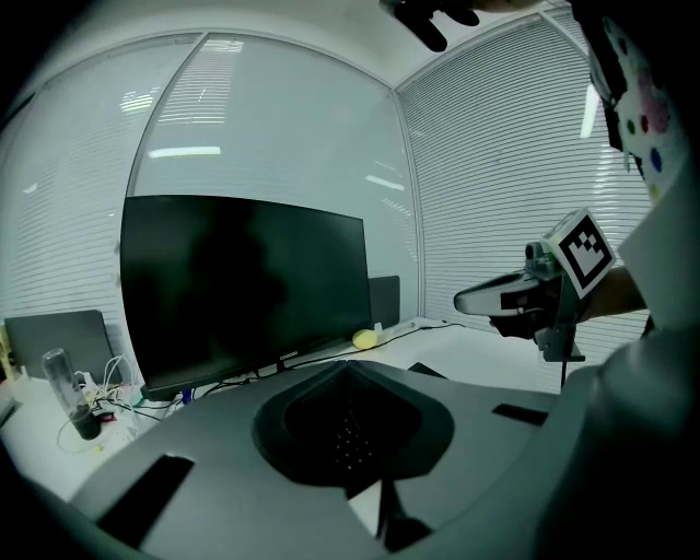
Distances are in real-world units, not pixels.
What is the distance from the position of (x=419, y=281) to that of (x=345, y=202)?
605mm

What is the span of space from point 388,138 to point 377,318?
102.5 cm

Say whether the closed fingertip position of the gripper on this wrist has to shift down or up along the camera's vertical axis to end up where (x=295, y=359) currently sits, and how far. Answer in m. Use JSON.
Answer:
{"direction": "down", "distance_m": 0.215}

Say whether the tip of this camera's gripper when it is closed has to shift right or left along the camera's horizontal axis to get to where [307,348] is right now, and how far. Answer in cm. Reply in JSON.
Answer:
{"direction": "left", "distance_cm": 11.1}

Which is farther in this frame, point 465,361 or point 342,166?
point 342,166

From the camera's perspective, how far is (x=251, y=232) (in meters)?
0.314

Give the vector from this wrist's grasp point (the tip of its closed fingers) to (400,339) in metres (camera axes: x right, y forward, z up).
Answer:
(0.203, 0.520, -0.193)

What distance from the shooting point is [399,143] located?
0.848m

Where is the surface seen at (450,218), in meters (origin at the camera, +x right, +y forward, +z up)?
(0.519, 0.741, 0.312)

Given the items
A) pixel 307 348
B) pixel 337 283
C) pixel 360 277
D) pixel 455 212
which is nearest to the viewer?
pixel 307 348

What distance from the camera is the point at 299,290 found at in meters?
0.388

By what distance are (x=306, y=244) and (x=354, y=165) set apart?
0.528 meters

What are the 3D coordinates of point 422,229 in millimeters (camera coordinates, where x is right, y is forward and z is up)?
(428, 887, 289)

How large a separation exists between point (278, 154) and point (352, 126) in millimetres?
455

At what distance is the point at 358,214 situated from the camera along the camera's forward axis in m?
0.692

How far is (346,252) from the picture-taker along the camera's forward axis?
50.0 cm

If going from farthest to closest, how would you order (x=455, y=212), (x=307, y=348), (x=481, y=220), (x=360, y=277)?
1. (x=455, y=212)
2. (x=481, y=220)
3. (x=360, y=277)
4. (x=307, y=348)

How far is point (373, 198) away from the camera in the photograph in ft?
2.407

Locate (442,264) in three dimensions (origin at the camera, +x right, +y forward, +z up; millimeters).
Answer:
(500, 811, 79)

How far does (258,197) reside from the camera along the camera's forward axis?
0.475 m

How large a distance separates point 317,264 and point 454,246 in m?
0.700

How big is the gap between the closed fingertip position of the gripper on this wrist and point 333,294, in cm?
35.2

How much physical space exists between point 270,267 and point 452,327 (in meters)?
0.779

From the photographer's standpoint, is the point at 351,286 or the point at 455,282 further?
the point at 455,282

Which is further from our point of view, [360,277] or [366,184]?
[366,184]

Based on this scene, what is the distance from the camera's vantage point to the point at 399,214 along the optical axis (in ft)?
2.726

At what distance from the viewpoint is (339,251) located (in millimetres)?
482
